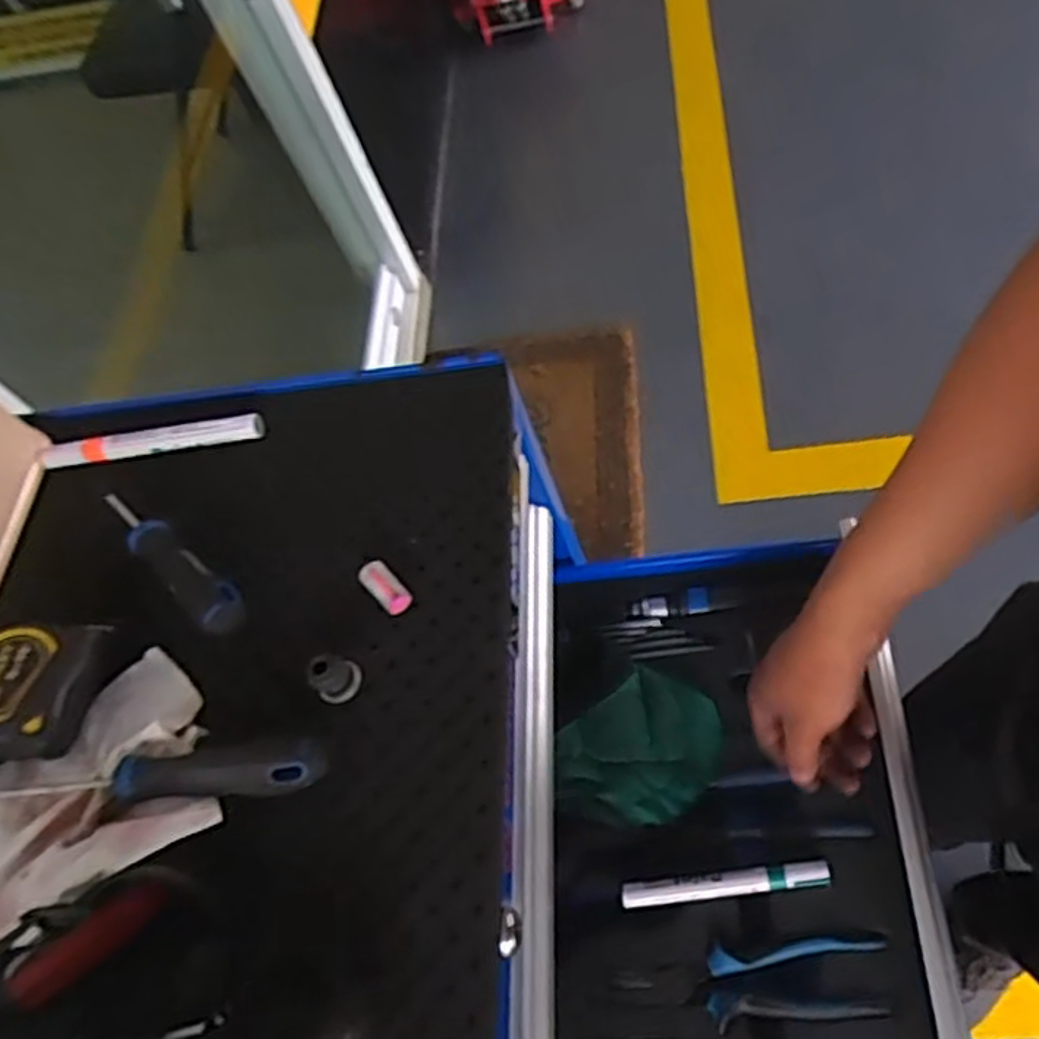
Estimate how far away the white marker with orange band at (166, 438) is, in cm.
55.5
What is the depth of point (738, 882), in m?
0.595
